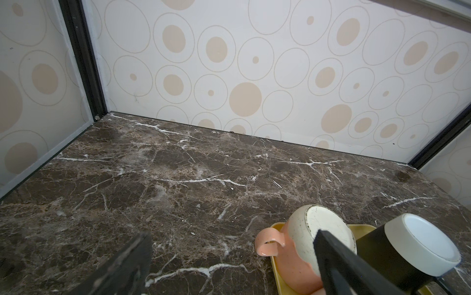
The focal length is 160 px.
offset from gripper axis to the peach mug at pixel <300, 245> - 9 centimeters right and 11 centimeters down
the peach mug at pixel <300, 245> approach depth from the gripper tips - 7 centimeters
